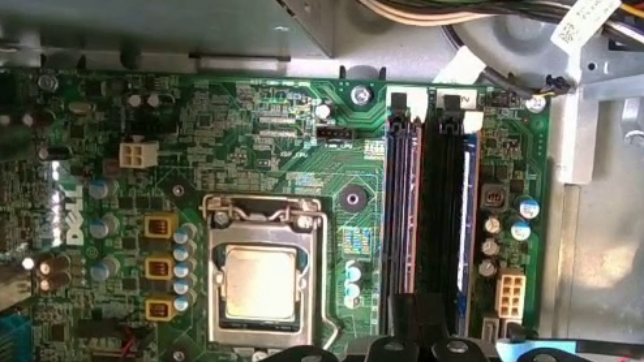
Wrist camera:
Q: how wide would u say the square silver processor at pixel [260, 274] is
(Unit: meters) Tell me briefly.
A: The square silver processor at pixel [260, 274] is roughly 0.03 meters across.
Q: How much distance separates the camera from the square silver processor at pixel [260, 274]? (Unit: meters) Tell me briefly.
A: The distance from the camera to the square silver processor at pixel [260, 274] is 0.22 meters.
